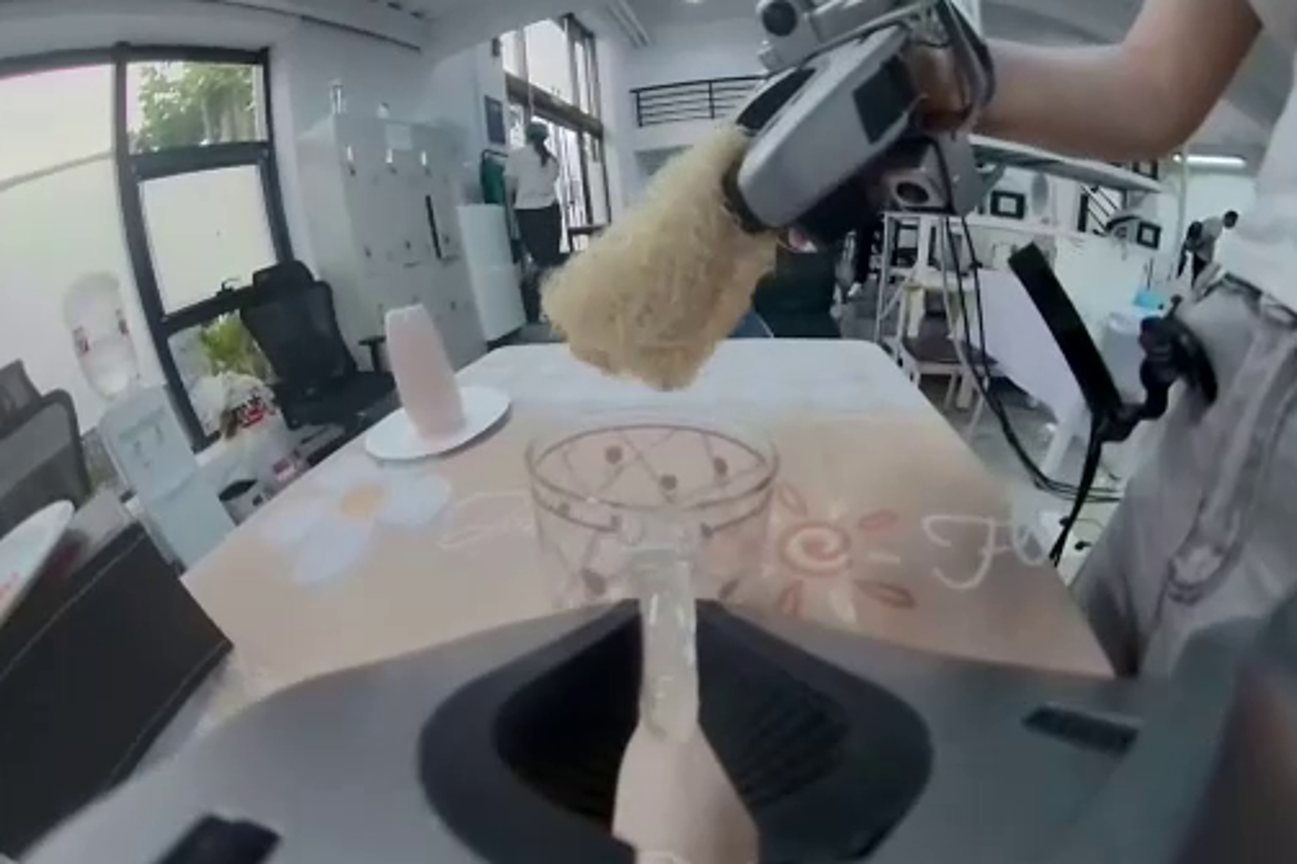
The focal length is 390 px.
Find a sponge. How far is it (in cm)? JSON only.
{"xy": [651, 290], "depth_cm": 11.1}
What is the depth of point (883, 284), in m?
2.20
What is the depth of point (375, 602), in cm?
18.1
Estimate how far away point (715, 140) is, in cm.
11.5
